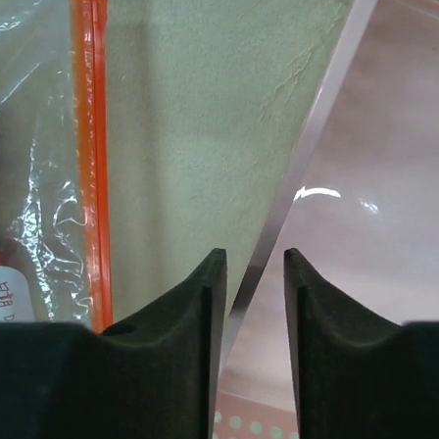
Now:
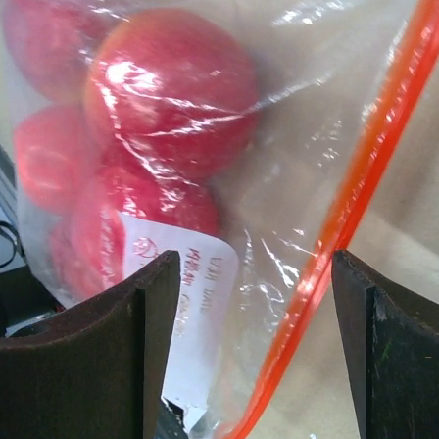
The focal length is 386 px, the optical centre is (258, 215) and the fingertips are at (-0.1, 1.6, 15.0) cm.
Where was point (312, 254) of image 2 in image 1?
[83, 238]
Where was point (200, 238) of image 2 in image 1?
out of view
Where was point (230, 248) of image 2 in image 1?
[10, 268]
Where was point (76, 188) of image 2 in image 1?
out of view
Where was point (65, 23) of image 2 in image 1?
out of view
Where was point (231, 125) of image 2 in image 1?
out of view
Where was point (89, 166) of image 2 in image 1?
out of view
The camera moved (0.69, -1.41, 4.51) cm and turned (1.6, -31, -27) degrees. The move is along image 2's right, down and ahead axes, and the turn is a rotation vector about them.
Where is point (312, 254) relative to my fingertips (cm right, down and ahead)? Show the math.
Match in image 1: (83, 238)
Lens distortion: small
Corrected for the turn = (83, 238) rotated by (-1.6, 31, 27) degrees = (301, 218)
Disparity in y = 218 - 254 = -36 px
Pixels from centre = 218 - 215 = 3 px
Depth = (focal length * move down - pixels from centre * move ahead) / disparity = (386 * (-1.41) - 3 * 4.51) / (-36) = (-544.26 - 13.53) / (-36) = -557.79 / (-36) = 15.5 cm
Right of the camera = (x - centre x) * depth / focal length = (312 - 258) * 15.5 / 386 = 2.2 cm
Down from the camera = (y - centre y) * depth / focal length = (254 - 215) * 15.5 / 386 = 1.6 cm
From the fingertips = (right, down, depth) - fingertips = (2.2, 1.6, 15.5) - (-0.1, 1.6, 15.0) = (2.3, 0.0, 0.5) cm
Is that point where the fingertips would close? maybe
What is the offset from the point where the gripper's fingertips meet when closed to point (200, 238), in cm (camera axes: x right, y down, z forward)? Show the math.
Match in image 1: out of view, so can't triangulate
Depth by eye ≈ 16.3 cm
Right of the camera = (x - centre x) * depth / focal length = (200 - 258) * 16.3 / 386 = -2.4 cm
Down from the camera = (y - centre y) * depth / focal length = (238 - 215) * 16.3 / 386 = 1.0 cm
From the fingertips = (right, down, depth) - fingertips = (-2.4, 1.0, 16.3) - (-0.1, 1.6, 15.0) = (-2.3, -0.6, 1.3) cm
Is that point where the fingertips would close? maybe
